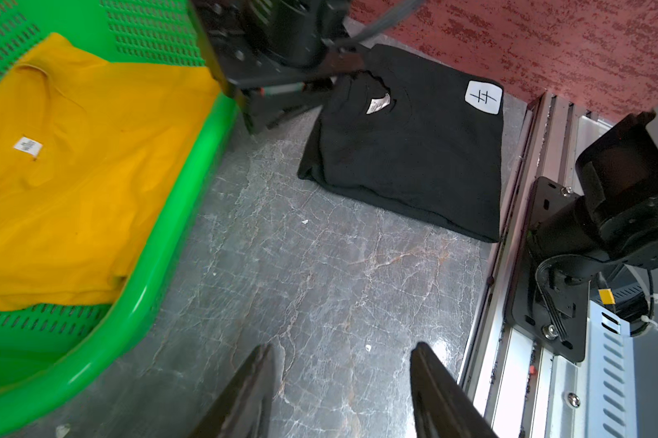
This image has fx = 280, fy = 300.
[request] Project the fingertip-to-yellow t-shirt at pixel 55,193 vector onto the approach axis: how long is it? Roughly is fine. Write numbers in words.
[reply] Sixteen centimetres
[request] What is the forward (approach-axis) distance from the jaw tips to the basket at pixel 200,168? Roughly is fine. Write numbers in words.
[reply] Twelve centimetres
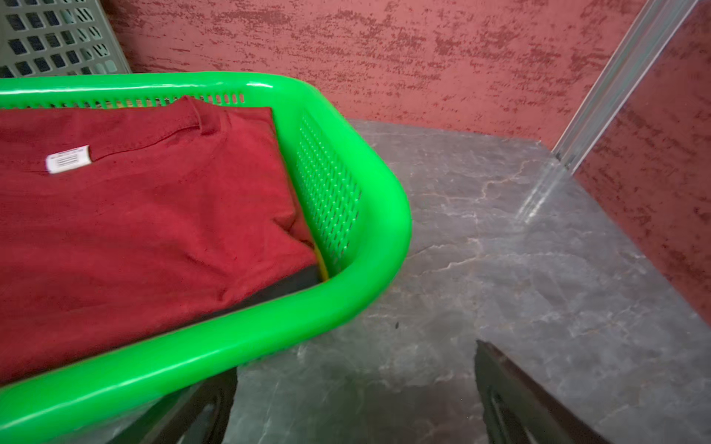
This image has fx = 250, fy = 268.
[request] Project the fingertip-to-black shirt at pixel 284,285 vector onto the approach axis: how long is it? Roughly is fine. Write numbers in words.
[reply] Four centimetres
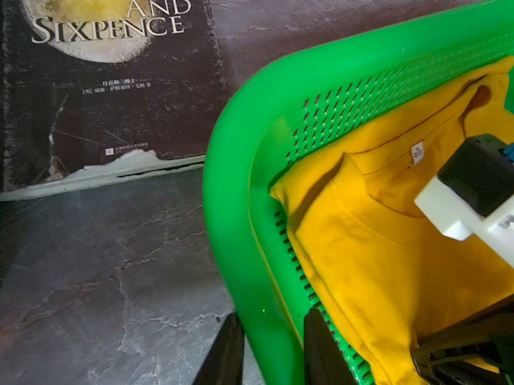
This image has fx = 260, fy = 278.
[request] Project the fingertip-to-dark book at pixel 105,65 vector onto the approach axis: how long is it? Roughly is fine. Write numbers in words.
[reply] Fourteen centimetres
